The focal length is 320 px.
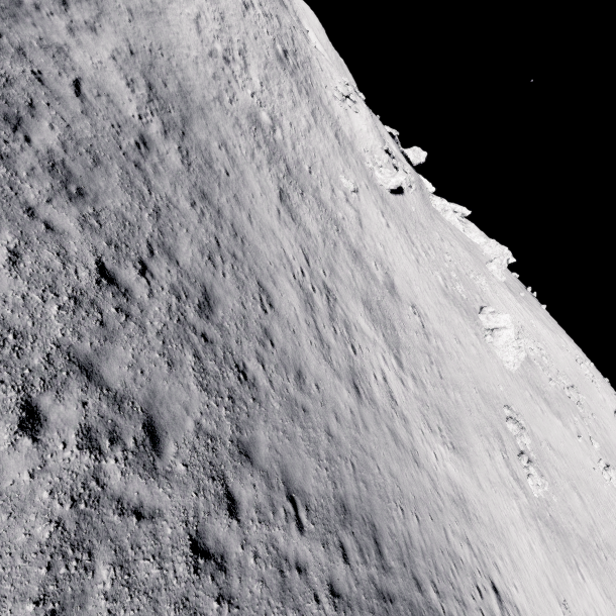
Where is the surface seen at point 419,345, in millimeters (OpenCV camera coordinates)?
(7778, 2607, 22562)

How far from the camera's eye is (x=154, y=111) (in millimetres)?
11824

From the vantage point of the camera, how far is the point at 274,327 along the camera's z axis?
11.6 meters

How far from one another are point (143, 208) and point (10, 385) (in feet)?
19.1

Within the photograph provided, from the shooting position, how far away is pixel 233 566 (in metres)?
6.30

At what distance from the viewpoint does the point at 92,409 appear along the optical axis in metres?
5.65

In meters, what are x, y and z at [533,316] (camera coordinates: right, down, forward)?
(33.57, 1.21, 48.09)

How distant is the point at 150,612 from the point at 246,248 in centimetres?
1046

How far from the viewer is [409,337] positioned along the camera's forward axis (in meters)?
22.1

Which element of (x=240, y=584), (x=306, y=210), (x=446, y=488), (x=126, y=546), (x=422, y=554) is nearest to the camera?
(x=126, y=546)

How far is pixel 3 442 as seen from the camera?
4.56 m

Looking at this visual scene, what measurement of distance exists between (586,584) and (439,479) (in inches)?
626

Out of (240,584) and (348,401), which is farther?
(348,401)

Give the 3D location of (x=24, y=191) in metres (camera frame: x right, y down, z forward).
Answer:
(-5.77, -2.39, 6.55)

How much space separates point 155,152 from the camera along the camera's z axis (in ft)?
35.5

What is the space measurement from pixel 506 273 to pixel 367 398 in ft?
173

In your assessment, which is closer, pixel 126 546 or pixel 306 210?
pixel 126 546

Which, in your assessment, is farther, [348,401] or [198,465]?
[348,401]

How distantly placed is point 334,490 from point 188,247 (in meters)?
8.62

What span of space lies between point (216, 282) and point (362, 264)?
1428 centimetres

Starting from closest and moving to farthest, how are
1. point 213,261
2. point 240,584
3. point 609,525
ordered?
point 240,584 < point 213,261 < point 609,525

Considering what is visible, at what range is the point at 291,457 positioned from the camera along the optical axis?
9.06 meters

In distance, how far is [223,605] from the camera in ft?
19.1
